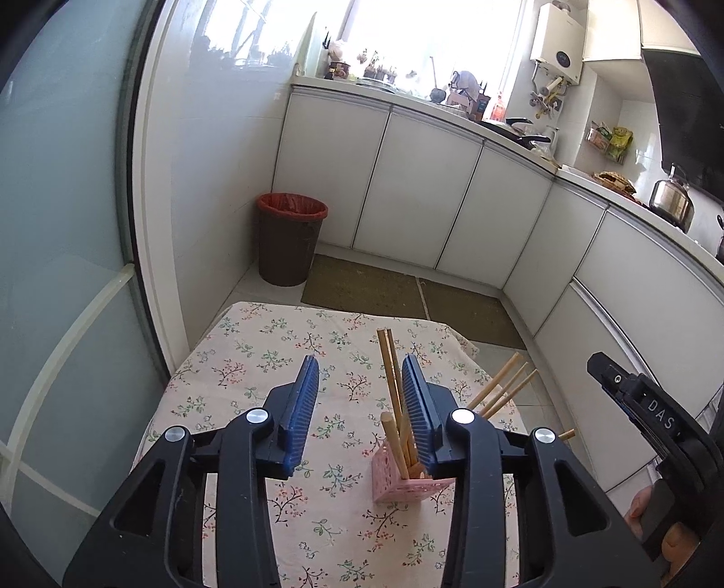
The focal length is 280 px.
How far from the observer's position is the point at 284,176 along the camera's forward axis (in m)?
1.057

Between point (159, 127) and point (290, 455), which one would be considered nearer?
point (290, 455)

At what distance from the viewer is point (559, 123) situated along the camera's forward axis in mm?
1203

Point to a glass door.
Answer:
(54, 272)

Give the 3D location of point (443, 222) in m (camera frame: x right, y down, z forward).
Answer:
(0.355, -0.321, 1.163)

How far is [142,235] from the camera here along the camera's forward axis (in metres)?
0.237

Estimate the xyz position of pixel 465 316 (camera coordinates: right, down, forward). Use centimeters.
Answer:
(46.5, 9.2, 119.5)

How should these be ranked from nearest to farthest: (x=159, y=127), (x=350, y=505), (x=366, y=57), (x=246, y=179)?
(x=159, y=127) → (x=350, y=505) → (x=246, y=179) → (x=366, y=57)

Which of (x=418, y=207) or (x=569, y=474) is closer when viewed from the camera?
(x=569, y=474)

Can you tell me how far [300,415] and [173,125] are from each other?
13.17 inches

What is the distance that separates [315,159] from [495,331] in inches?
42.25

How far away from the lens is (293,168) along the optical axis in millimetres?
1038

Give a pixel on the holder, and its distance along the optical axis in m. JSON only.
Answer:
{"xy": [409, 485], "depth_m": 0.229}

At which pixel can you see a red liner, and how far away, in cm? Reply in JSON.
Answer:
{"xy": [300, 203], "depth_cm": 105.9}

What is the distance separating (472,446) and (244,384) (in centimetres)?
39.0

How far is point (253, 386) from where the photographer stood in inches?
15.01

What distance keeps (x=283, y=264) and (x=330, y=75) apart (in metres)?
1.069

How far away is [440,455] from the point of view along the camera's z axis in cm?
6.6

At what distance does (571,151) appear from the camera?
1.131 metres

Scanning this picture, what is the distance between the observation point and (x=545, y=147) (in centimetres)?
118.0
